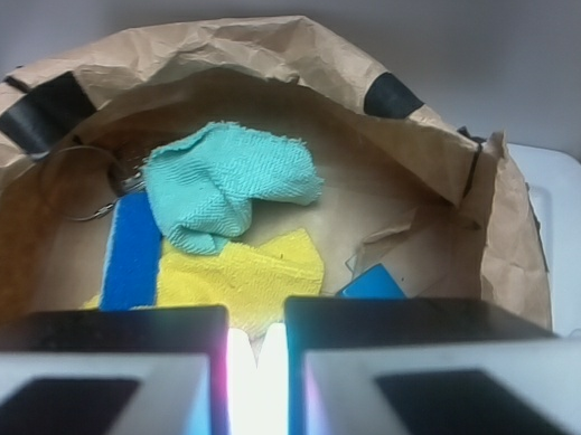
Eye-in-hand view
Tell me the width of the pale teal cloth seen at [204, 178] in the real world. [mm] Approx. 57mm.
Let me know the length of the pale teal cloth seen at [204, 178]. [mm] Approx. 90mm.
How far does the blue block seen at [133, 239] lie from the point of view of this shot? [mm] Approx. 210mm.
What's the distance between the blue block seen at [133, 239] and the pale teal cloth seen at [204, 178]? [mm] Approx. 54mm.
